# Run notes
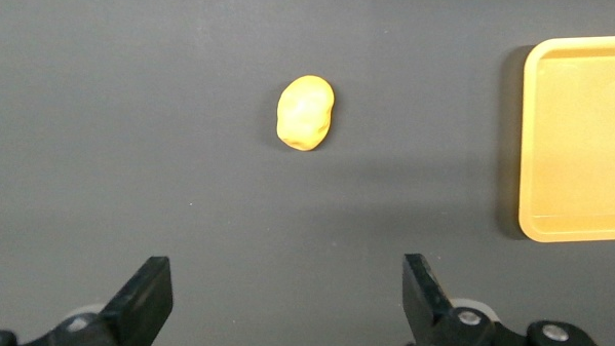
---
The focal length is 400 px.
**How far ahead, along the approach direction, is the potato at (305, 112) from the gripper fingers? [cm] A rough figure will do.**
~31 centimetres

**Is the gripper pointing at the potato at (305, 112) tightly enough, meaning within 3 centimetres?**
no

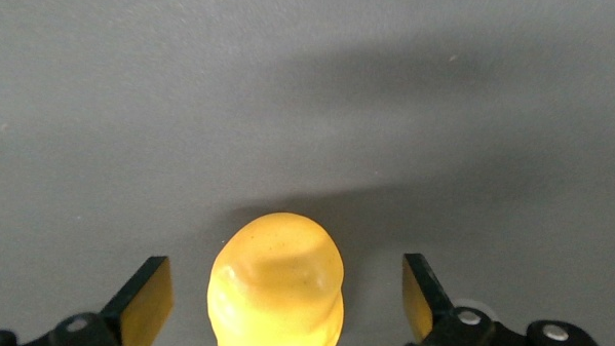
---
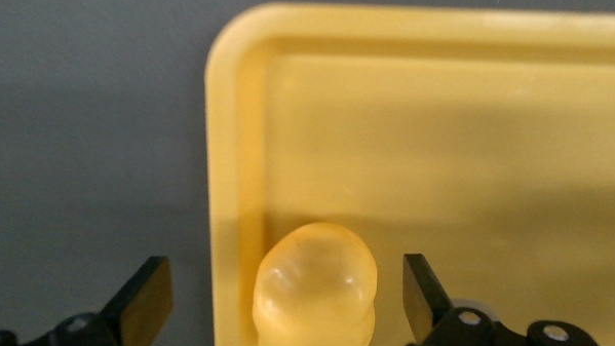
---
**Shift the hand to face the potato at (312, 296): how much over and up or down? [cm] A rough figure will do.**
right 1 centimetre / down 2 centimetres

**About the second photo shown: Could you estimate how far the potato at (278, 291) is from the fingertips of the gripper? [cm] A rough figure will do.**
~1 centimetre

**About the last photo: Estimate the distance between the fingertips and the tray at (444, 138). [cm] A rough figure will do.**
~12 centimetres

